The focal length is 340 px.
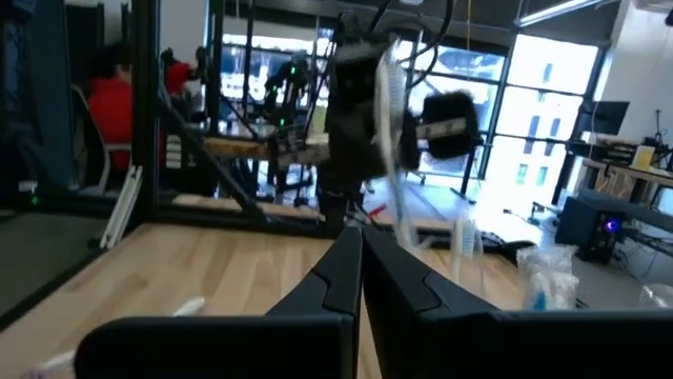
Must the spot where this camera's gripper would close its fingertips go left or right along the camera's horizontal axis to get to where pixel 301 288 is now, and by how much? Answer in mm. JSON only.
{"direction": "left", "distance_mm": 17}

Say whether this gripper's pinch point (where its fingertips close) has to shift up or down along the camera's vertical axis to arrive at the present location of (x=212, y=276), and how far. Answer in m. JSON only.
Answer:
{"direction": "down", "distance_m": 0.112}

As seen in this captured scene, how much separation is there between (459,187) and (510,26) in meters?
2.168

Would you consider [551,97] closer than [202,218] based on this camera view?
No

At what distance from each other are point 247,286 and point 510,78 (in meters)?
4.999

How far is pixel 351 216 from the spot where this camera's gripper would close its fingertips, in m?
0.605

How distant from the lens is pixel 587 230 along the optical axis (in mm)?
2833

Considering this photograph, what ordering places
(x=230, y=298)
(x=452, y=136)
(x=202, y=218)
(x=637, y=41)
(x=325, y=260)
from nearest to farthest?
1. (x=325, y=260)
2. (x=452, y=136)
3. (x=230, y=298)
4. (x=202, y=218)
5. (x=637, y=41)

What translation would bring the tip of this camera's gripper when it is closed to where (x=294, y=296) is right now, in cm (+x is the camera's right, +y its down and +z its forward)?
(-1.8, 0.2, -4.6)

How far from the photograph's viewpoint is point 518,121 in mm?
4653

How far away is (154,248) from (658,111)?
18.877 ft

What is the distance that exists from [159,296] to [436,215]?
10.222 feet

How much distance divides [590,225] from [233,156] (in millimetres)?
2911

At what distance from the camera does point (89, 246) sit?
0.528m

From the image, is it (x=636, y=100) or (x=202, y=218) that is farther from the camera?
(x=636, y=100)

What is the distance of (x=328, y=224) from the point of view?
0.678m

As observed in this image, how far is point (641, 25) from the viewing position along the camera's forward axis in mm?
4217

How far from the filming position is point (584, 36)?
173.26 inches

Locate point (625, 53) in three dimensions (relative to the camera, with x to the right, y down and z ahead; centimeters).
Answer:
(368.1, -168.6, 427.8)

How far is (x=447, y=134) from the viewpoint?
0.304m

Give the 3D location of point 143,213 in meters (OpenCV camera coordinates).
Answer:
(-0.356, 0.050, 0.632)

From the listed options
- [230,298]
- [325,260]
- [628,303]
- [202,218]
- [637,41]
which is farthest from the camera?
[637,41]

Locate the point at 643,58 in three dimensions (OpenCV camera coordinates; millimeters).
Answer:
(3866, -1601, 4236)

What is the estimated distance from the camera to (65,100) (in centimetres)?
276.6

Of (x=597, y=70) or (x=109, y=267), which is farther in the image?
(x=597, y=70)

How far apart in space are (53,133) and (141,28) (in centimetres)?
287.5

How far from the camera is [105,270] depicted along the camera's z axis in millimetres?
473
